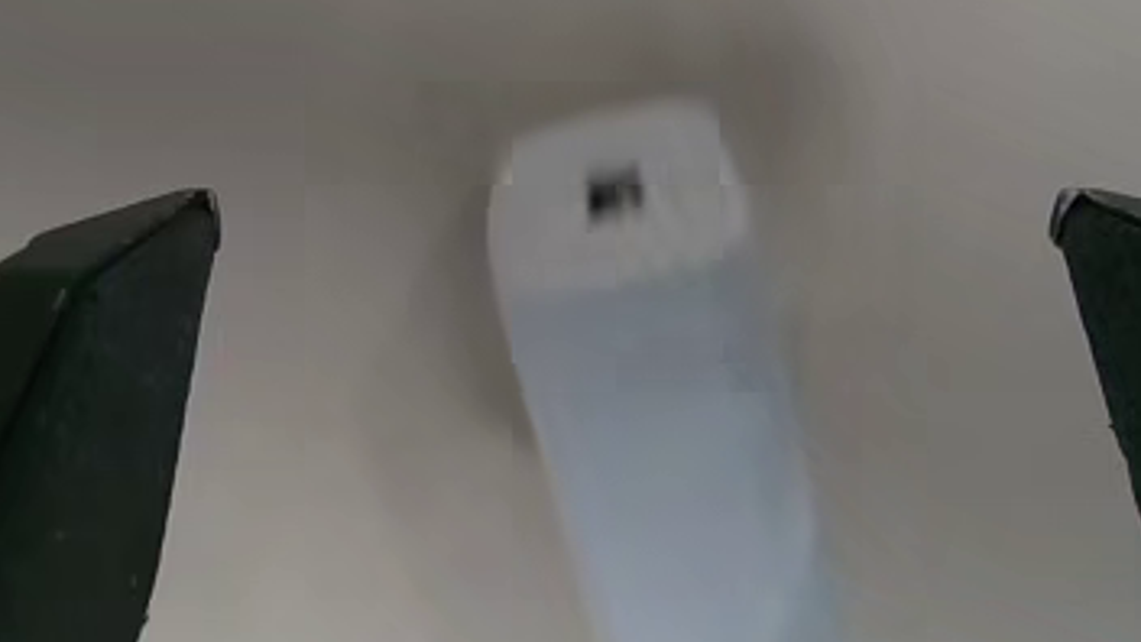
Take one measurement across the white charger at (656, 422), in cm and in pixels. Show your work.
Physical size ~ 2.1 cm
Edge pixels: (542, 449), (791, 391)
Size in pixels = sqrt((791 - 542)**2 + (449 - 391)**2) = 256 px
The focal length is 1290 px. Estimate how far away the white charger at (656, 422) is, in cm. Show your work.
Depth = focal length * physical size / size in pixels = 1290 * 2.1 / 256 = 10.6 cm
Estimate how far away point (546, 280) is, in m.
0.10
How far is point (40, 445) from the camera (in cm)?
6.8
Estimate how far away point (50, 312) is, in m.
0.07
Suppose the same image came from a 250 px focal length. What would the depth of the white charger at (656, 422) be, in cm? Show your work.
Depth = focal length * physical size / size in pixels = 250 * 2.1 / 256 = 2.1 cm
